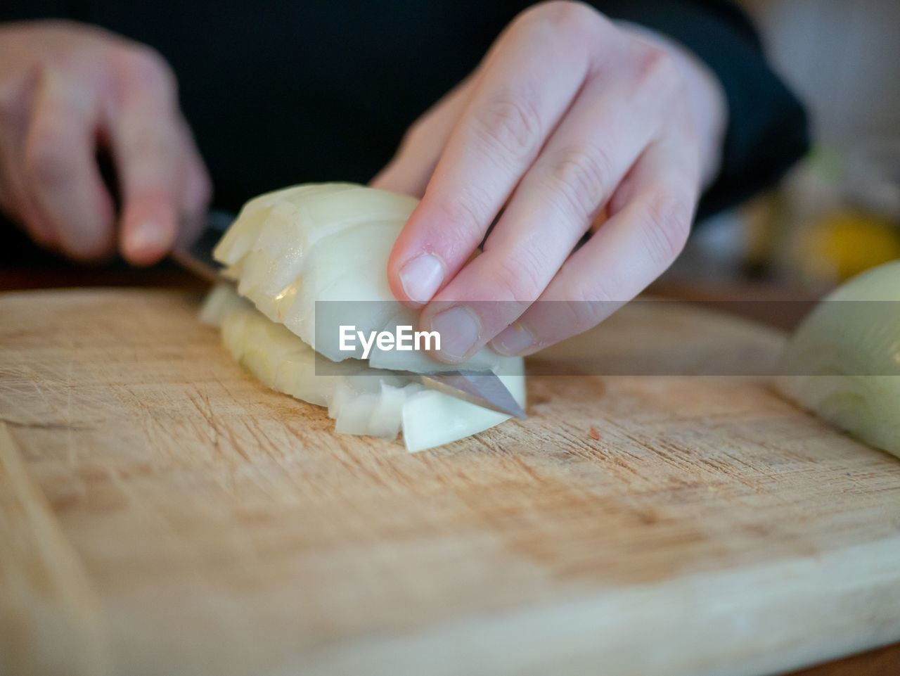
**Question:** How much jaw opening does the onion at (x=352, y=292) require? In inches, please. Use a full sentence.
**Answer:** The estimated width of the onion at (x=352, y=292) is 3.1 inches.

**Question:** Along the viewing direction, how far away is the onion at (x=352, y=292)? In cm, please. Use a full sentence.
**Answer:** From the viewpoint of this photo, the onion at (x=352, y=292) is 22.4 centimetres away.

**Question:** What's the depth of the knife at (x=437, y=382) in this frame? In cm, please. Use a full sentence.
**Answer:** Looking through the camera, the knife at (x=437, y=382) is about 22.3 centimetres away.

